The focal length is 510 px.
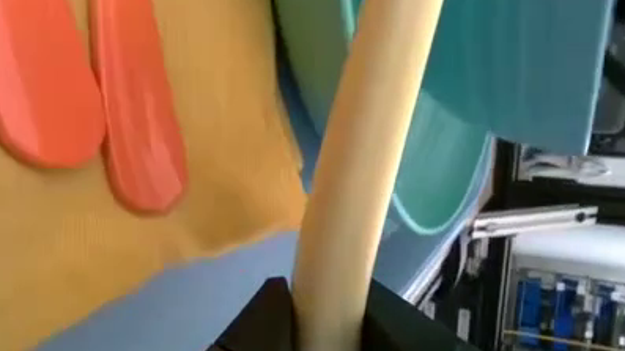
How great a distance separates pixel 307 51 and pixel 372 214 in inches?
3.10

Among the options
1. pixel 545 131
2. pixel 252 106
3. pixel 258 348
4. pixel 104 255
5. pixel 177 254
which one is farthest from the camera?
pixel 545 131

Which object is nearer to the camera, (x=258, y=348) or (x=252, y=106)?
(x=258, y=348)

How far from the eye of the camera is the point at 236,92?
13.5cm

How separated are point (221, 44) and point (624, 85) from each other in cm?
53.8

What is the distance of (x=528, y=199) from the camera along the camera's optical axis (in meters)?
0.59

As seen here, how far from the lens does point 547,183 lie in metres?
0.60

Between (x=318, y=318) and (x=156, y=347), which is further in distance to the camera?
(x=156, y=347)

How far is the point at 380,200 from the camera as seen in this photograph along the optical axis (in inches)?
3.37

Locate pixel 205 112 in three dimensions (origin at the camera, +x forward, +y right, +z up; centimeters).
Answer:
(12.5, -2.7, 1.5)

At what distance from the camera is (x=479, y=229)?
20.83 inches

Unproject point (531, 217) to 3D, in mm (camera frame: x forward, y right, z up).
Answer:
(551, 227, -45)

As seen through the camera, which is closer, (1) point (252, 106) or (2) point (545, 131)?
(1) point (252, 106)

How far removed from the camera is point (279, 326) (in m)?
0.08

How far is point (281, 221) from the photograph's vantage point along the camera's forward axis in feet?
0.53

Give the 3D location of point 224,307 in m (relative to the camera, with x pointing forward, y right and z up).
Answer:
(0.138, -0.025, -0.037)

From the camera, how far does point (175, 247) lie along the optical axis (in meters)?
0.12

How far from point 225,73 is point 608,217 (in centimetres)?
55.7

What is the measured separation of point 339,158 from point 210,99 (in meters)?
0.05

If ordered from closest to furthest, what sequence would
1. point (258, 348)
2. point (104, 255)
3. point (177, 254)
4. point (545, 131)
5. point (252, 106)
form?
1. point (258, 348)
2. point (104, 255)
3. point (177, 254)
4. point (252, 106)
5. point (545, 131)

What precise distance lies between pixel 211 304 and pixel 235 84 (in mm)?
58

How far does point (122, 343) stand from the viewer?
10.4 cm
